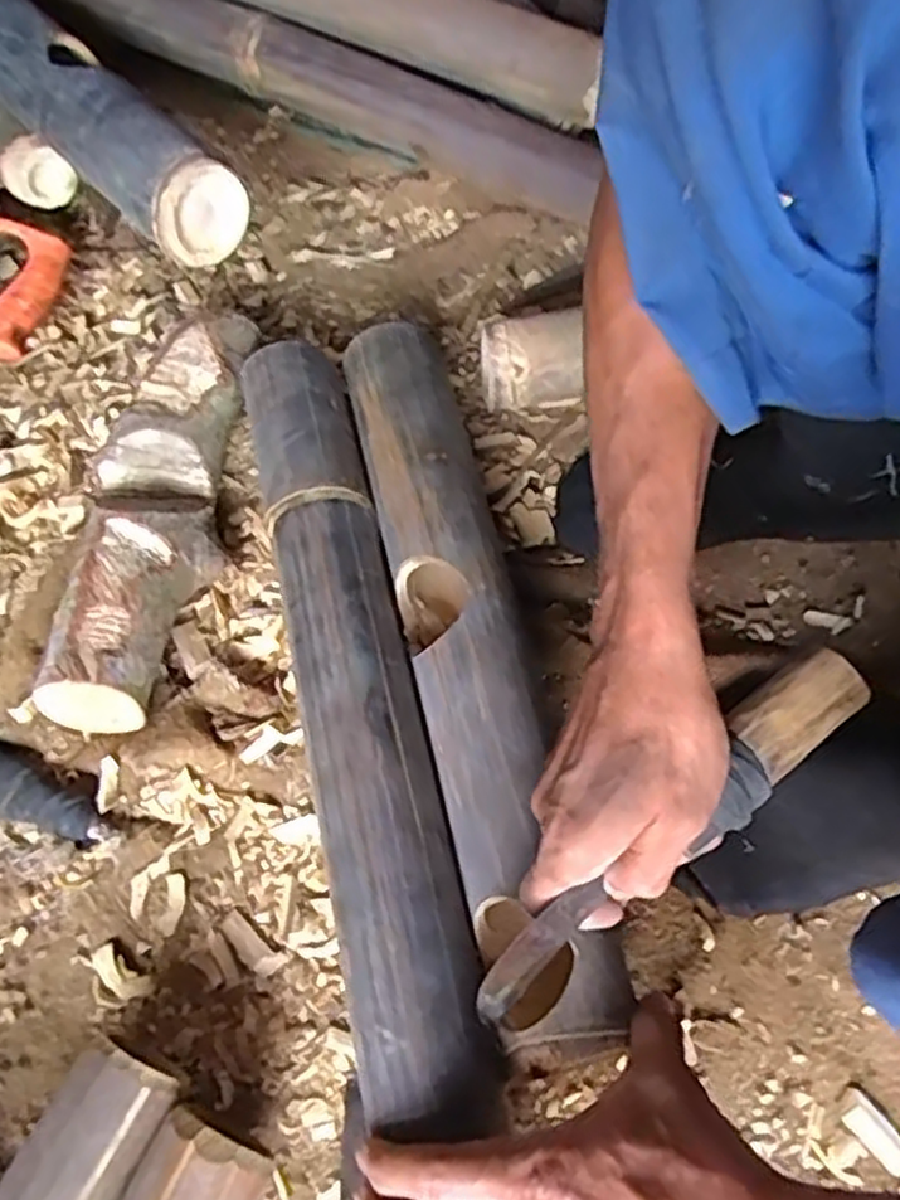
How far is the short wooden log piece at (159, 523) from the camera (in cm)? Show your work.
Edges: (212, 313), (103, 735)
Real size: about 30.7 cm
Apparent size = sqrt((212 - 103)^2 + (735 - 313)^2) = 436 px
Focal length: about 890 px
Depth = focal length * real size / apparent size = 890 * 30.7 / 436 = 62.7 cm
